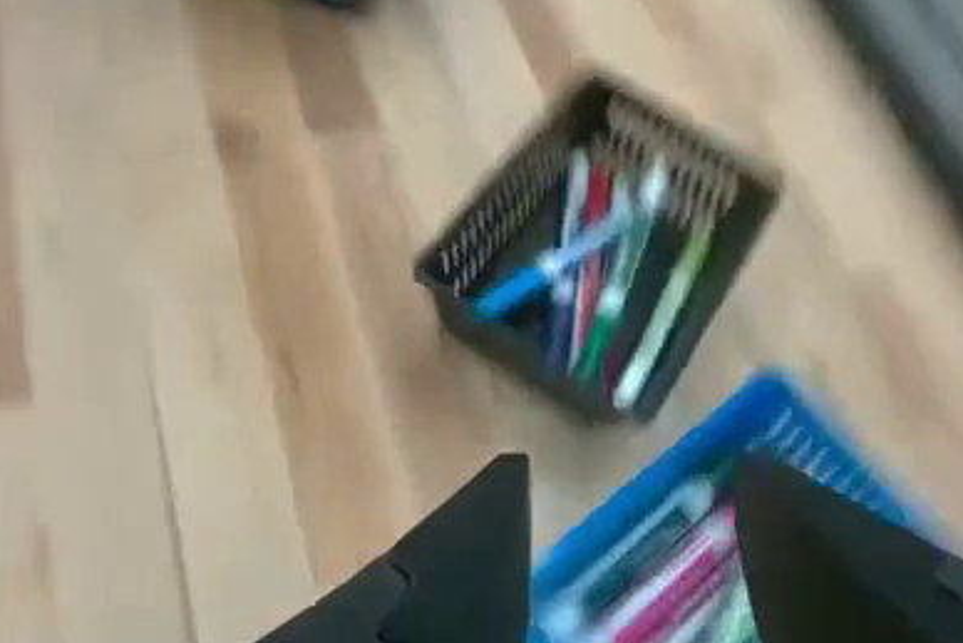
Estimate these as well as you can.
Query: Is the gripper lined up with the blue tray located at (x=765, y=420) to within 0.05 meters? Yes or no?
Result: No.
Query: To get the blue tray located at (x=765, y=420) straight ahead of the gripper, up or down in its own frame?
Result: Down.
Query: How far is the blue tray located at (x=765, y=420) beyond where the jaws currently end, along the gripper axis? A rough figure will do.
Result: Approx. 21 centimeters.
